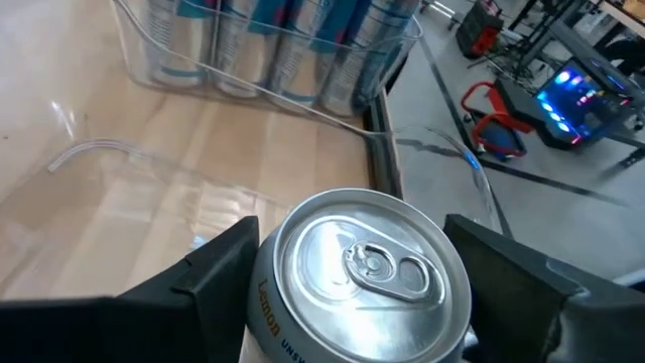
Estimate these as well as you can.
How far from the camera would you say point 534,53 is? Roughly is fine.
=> roughly 299 cm
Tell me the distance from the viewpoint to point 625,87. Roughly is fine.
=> roughly 207 cm
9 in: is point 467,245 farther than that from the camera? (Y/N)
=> N
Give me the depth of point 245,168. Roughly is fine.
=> roughly 26 cm
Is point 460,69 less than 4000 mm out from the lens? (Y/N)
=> Y
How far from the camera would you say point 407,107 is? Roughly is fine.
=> roughly 215 cm
